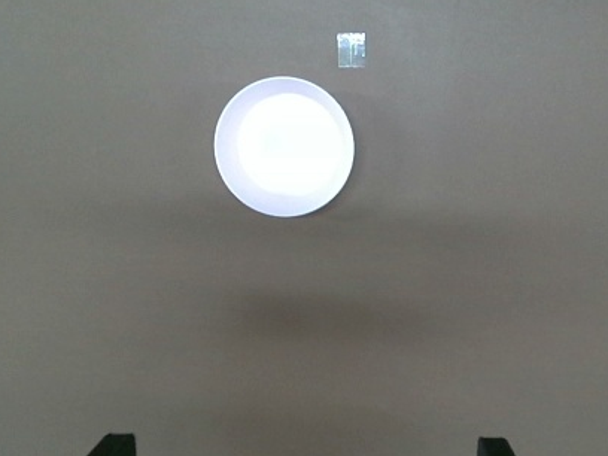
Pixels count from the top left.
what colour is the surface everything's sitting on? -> Greyish brown
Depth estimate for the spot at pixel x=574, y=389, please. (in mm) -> 563
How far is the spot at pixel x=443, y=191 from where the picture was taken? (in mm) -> 538
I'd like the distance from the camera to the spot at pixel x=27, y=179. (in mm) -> 569
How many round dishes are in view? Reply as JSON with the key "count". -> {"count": 1}
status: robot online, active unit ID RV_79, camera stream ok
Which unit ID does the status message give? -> RV_79
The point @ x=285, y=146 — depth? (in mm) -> 541
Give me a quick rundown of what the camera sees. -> A round, shallow dish sits on a plain, flat surface, with a small shiny rectangular patch near it. Two dark tips, probably the gripper's fingers, poke in at the bottom edge. Nothing is being held.
